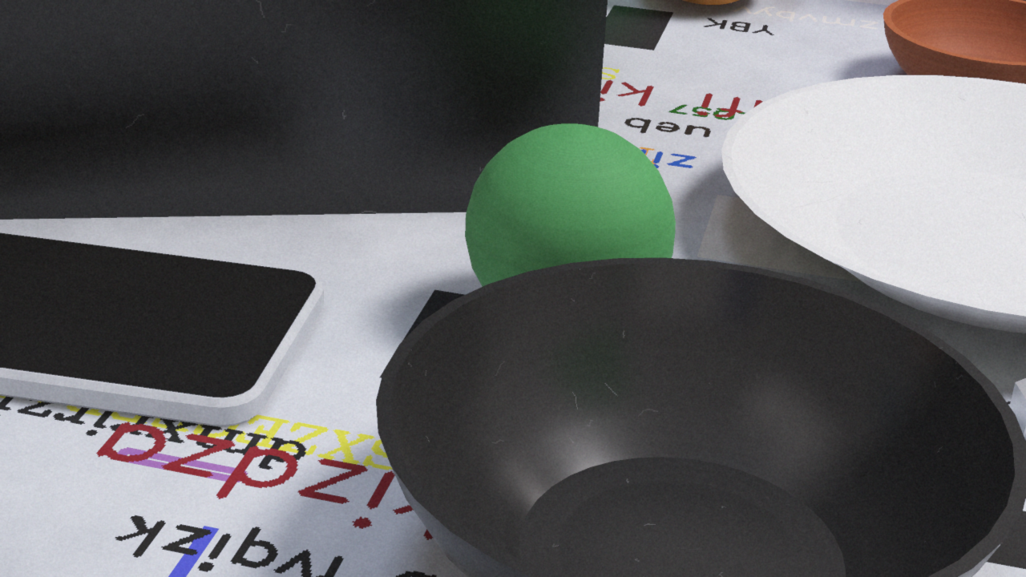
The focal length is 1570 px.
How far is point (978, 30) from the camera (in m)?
0.625
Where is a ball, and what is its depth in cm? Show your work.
Pixel: (567, 203)
Edges: (466, 213), (663, 183)
Size in pixels = sqrt((663 - 466)^2 + (213 - 183)^2) = 199 px
Actual size ≈ 5.2 cm
Distance from the camera = focal length * actual size / size in pixels = 1570 * 5.2 / 199 = 41.0 cm
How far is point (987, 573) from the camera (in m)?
0.347
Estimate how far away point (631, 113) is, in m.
0.571
